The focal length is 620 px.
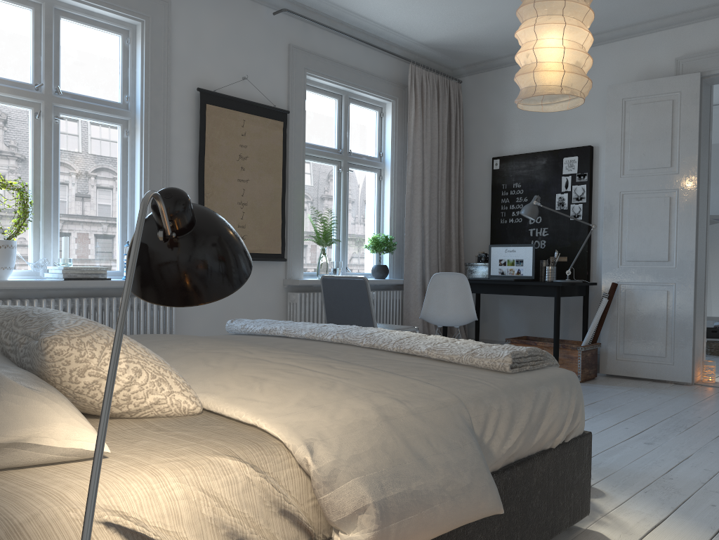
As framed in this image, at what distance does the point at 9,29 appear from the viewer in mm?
3437

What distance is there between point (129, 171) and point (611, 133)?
3672 millimetres

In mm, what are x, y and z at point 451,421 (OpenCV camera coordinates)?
(217, 331, 1472)

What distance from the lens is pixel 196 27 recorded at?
415 cm

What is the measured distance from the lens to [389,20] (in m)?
4.97

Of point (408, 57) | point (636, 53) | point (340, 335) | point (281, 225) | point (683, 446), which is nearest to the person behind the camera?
point (340, 335)

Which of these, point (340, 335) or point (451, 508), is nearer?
point (451, 508)

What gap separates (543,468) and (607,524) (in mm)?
476

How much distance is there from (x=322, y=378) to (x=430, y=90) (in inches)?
184

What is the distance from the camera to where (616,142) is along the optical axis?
16.3ft

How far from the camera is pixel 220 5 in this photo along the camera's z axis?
4.28m

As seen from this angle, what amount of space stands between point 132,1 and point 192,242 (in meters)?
3.71

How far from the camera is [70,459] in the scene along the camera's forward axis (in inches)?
38.9

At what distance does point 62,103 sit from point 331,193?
7.40 feet

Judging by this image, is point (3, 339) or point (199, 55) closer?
point (3, 339)

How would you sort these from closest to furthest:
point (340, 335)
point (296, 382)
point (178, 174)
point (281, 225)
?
1. point (296, 382)
2. point (340, 335)
3. point (178, 174)
4. point (281, 225)

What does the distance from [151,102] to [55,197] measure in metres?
0.84

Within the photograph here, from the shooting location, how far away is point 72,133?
370 centimetres

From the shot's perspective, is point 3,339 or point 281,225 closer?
point 3,339

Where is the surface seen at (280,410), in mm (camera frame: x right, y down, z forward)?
(-162, 265, 1274)

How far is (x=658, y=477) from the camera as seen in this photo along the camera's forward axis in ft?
8.48

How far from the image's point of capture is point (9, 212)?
3.46m

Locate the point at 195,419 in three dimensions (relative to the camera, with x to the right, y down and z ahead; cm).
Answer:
(-34, 28, 129)
